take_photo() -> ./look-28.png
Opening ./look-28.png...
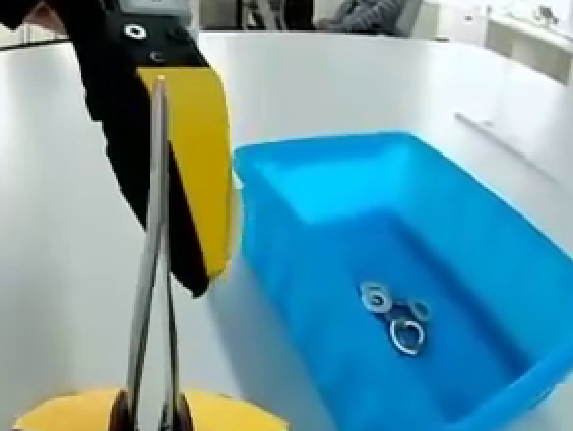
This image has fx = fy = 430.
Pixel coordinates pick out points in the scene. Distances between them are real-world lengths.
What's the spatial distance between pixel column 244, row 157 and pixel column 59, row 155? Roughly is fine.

It's about 0.18 m.

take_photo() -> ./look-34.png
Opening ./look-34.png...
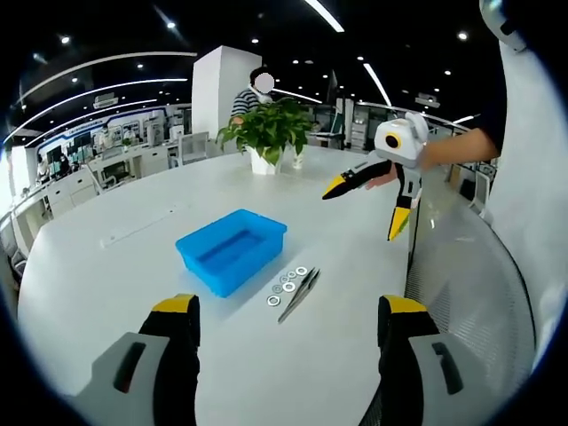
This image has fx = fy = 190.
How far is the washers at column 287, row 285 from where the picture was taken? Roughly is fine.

Maybe 0.28 m.

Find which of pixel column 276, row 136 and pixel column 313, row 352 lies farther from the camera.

The more distant is pixel column 276, row 136.

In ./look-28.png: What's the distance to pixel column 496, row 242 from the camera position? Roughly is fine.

Roughly 0.20 m from the viewpoint.

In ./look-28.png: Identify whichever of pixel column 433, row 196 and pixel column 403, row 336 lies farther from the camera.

I think pixel column 433, row 196.

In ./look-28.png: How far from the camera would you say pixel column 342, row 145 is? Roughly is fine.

0.24 m, roughly.

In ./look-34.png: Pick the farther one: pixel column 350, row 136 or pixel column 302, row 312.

My answer is pixel column 350, row 136.

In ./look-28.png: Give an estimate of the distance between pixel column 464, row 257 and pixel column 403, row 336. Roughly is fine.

Looks like 0.07 m.

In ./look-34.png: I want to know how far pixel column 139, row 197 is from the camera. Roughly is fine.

About 0.56 m.

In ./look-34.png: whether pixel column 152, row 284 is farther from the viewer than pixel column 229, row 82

Nope.

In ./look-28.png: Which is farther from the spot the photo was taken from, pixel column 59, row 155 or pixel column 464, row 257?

It would be pixel column 59, row 155.

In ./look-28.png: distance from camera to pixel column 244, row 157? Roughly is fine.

Pixel column 244, row 157 sits about 0.20 m away.

